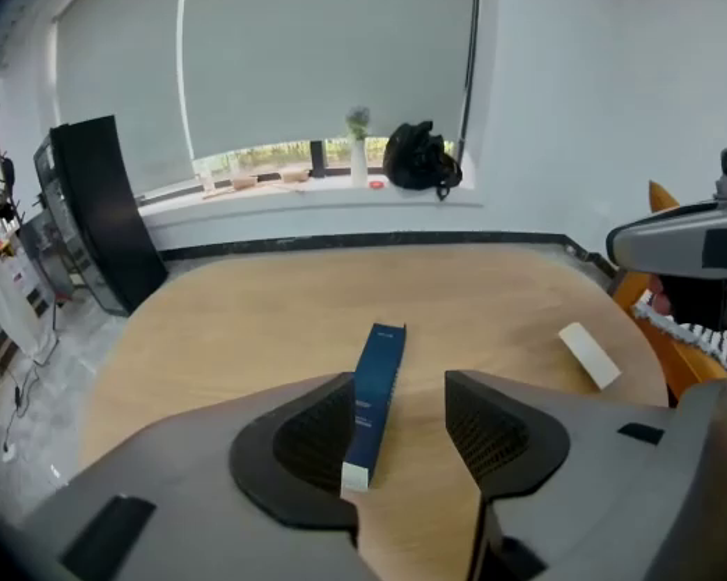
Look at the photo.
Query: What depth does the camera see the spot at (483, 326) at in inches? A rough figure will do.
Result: The estimated depth of the spot at (483, 326) from the camera is 11 in.
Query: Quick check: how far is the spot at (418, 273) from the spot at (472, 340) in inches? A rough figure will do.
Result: The Euclidean distance from the spot at (418, 273) to the spot at (472, 340) measures 6 in.
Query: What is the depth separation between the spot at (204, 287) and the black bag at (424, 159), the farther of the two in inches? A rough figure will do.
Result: Subtracting the depth of the spot at (204, 287) from that of the black bag at (424, 159) gives 19 in.
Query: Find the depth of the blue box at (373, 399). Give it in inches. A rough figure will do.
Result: The distance between the lens and the blue box at (373, 399) is 8 in.
